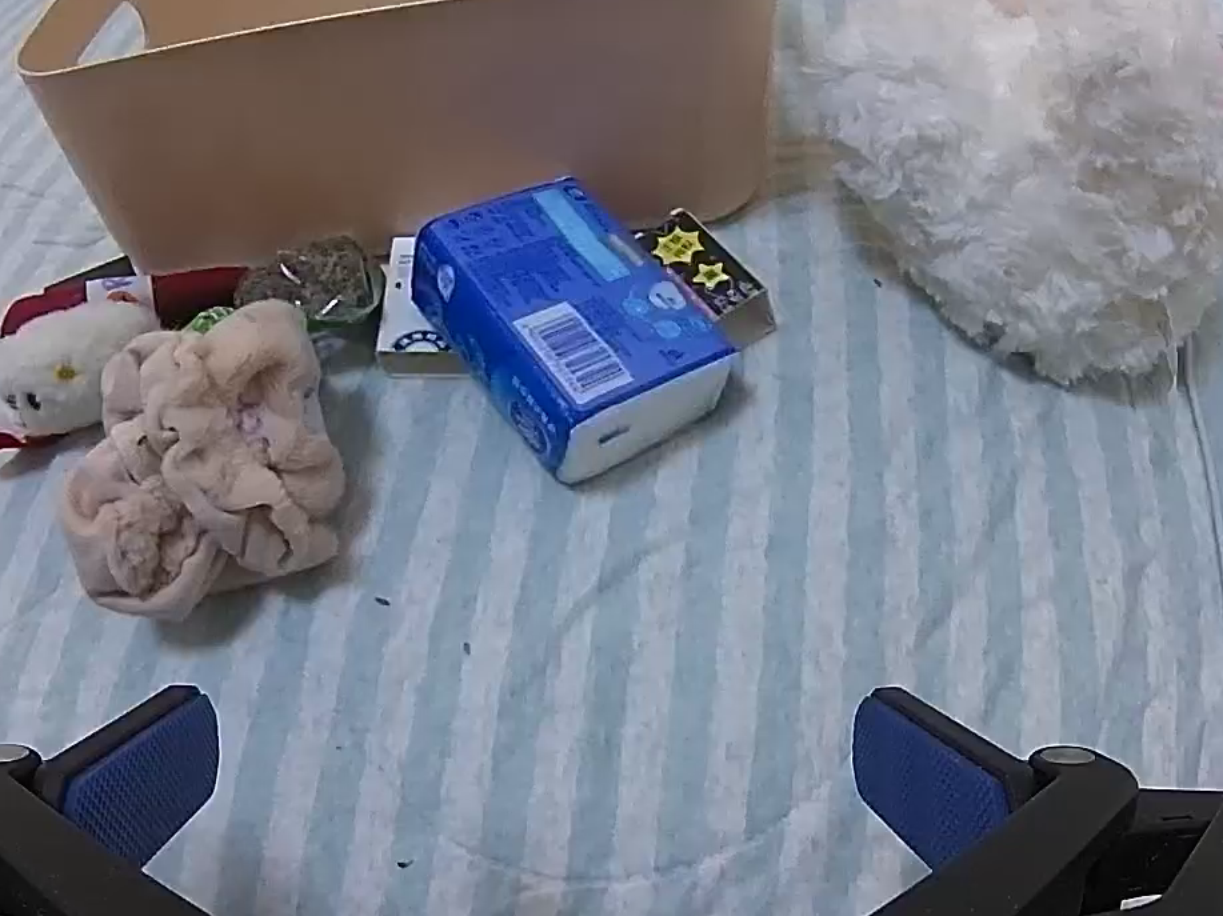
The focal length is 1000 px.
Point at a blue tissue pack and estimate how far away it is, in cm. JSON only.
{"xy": [576, 323], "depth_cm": 31.3}
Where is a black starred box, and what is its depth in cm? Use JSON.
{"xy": [710, 272], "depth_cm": 34.5}
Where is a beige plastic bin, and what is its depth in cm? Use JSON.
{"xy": [420, 63], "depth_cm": 31.6}
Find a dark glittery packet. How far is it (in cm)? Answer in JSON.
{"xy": [316, 276], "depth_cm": 35.3}
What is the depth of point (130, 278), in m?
0.347
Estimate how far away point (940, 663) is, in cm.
27.7
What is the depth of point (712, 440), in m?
0.332
